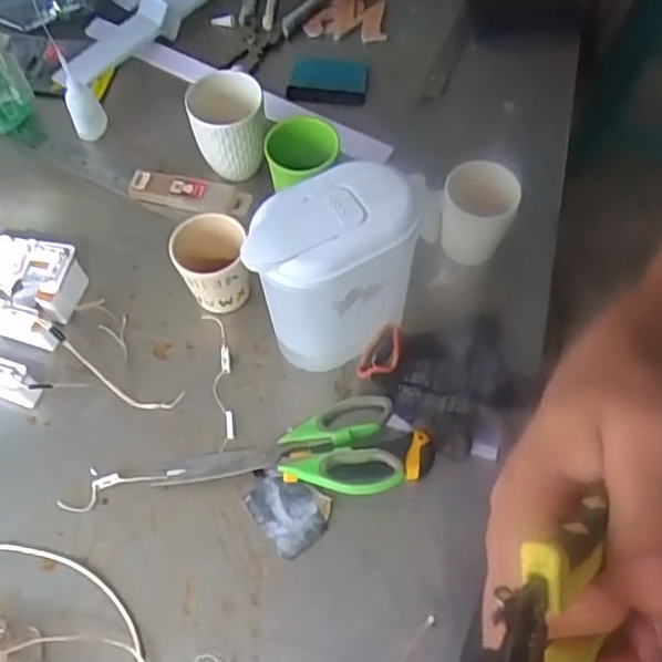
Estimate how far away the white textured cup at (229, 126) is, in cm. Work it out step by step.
Edges: (226, 69), (226, 180)
Real size ≈ 12.1 cm
Size in pixels = 180 - 69 = 111 px
Focal length ≈ 670 px
Distance from the camera = focal length · real size / size in pixels = 670 · 12.1 / 111 = 73.0 cm
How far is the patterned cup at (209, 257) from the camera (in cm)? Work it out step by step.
Edges: (211, 213), (211, 313)
Real size ≈ 9.8 cm
Size in pixels = 313 - 213 = 100 px
Distance from the camera = focal length · real size / size in pixels = 670 · 9.8 / 100 = 65.7 cm
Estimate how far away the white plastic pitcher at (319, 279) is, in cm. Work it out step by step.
Edges: (330, 168), (330, 370)
Real size ≈ 17.8 cm
Size in pixels = 370 - 168 = 202 px
Distance from the camera = focal length · real size / size in pixels = 670 · 17.8 / 202 = 59.0 cm
